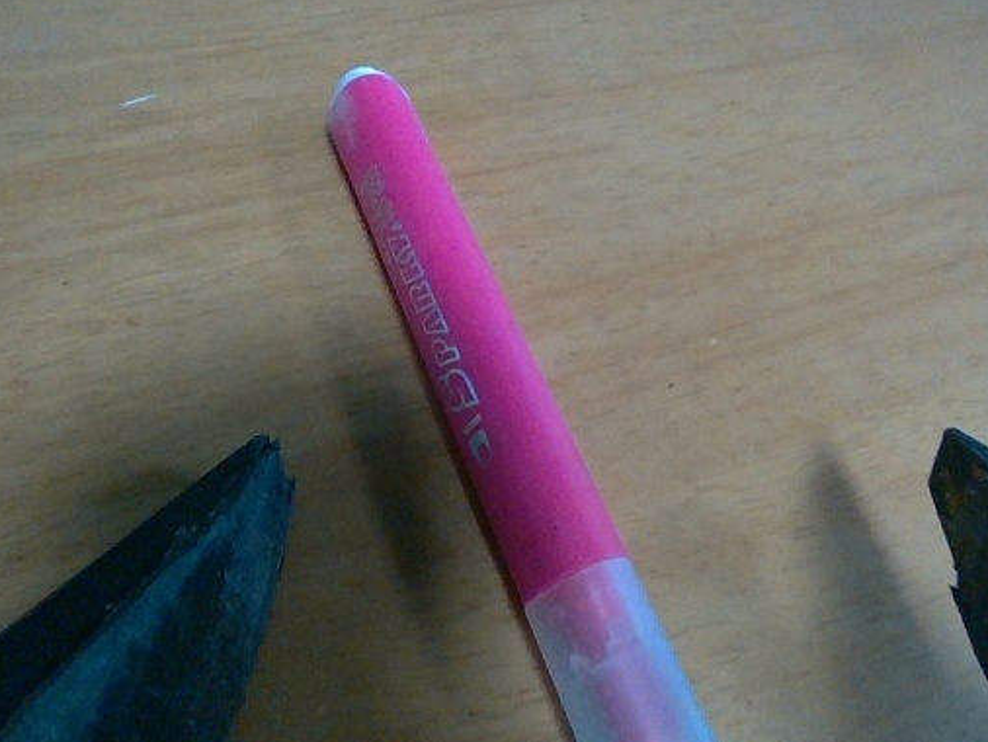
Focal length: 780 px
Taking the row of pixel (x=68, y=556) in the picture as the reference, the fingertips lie above it.
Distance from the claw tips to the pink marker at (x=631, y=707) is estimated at 30 mm.
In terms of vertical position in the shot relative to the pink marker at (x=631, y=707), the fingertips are further up.
